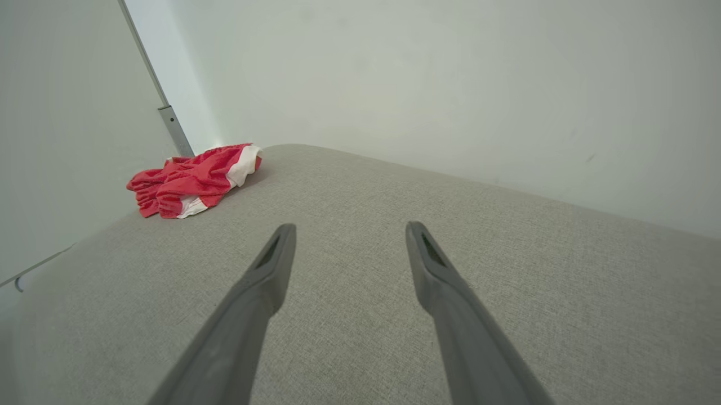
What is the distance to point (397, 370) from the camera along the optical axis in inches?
6.91

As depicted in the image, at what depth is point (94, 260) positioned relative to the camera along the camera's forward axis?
1.107 ft

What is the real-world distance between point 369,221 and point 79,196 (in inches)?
40.17

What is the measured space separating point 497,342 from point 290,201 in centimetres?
31.9

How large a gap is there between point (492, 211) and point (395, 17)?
0.381 meters

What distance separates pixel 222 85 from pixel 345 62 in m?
0.521

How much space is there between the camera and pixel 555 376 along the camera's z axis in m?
0.160

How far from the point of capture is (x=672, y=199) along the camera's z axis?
35.9 cm

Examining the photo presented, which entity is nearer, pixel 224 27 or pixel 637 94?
pixel 637 94

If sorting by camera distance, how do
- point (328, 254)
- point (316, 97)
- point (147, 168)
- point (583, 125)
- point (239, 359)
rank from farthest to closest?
point (147, 168)
point (316, 97)
point (583, 125)
point (328, 254)
point (239, 359)

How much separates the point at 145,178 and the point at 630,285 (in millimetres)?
574

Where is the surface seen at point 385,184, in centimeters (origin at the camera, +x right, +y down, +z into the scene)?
(3.2, -5.3, 36.8)

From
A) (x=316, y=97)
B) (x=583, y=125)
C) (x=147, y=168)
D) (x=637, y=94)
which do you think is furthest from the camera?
(x=147, y=168)

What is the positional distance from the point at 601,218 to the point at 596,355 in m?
0.175

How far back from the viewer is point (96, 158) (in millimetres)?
817

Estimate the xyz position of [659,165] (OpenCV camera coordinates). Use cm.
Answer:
(39.9, -7.9, 35.2)

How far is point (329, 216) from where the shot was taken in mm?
314

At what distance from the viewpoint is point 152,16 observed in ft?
2.618

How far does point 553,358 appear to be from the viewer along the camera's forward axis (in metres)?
0.168

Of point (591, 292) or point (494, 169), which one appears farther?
point (494, 169)

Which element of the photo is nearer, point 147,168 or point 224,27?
point 224,27

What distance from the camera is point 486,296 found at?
20.8 cm

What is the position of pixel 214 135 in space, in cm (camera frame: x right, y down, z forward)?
(-58.0, -35.0, 108.6)
